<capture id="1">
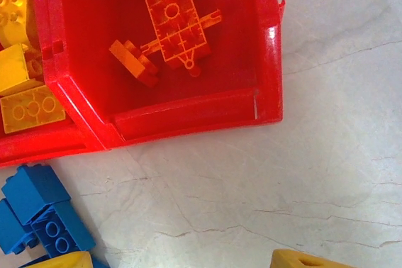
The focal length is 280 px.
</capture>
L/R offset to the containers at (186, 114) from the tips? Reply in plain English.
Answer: Seen from the wrist camera, the containers at (186, 114) are offset from the fingertips by 0.5 cm right.
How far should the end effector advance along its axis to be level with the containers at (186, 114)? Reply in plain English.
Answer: Moving straight along its axis, the tool tip reaches the level of the containers at (186, 114) after 9.6 cm.
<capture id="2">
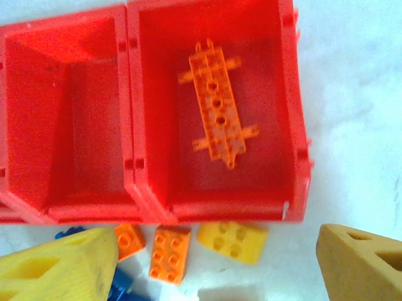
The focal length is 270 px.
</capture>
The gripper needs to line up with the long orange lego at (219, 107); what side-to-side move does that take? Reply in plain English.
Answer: The sideways correction needed to align the end effector with the long orange lego at (219, 107) is 0.4 cm right.
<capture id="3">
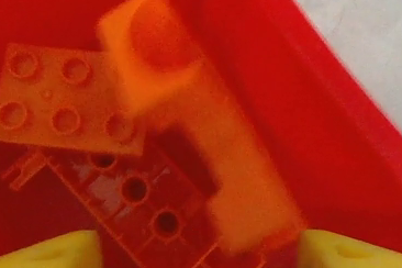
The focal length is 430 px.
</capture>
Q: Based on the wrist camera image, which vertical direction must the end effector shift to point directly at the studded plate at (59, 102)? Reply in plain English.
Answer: For the jaws to point directly at the studded plate at (59, 102), the camera frame direction is up.
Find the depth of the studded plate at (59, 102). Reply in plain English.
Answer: The depth at the studded plate at (59, 102) is 12.9 cm.
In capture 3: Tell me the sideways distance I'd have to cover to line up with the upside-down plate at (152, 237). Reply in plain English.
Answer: Centering the tool tip on the upside-down plate at (152, 237) calls for a sideways translation of 1.5 cm left.
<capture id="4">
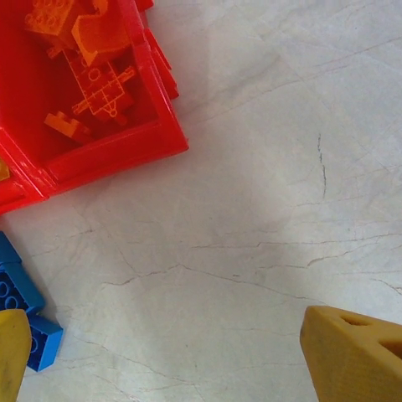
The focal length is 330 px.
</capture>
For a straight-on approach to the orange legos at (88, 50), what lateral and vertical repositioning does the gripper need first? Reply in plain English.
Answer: To line the gripper up with the orange legos at (88, 50), it should move 5.6 cm left and 6.6 cm up.
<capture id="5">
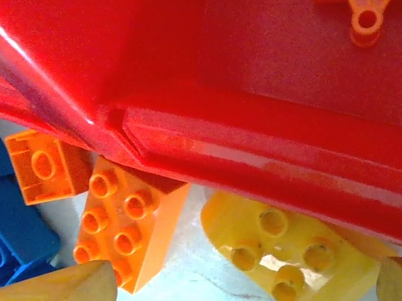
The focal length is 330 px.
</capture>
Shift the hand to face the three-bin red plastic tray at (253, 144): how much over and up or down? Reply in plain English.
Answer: The sideways and vertical offset from the gripper's axis to the three-bin red plastic tray at (253, 144) is 0.1 cm right and 4.3 cm up.
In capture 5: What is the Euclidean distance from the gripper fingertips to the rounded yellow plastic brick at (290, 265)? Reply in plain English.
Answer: Straight-line range from the fingertips to the rounded yellow plastic brick at (290, 265): 1.6 cm.
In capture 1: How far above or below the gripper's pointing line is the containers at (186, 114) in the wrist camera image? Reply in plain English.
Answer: Looking through the wrist camera, the vertical separation between the gripper's forward line and the containers at (186, 114) is 2.3 cm up.
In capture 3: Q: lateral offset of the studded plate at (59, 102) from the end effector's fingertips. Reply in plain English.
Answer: Compared with the fingertips, the studded plate at (59, 102) sits off to the side by 4.1 cm left.
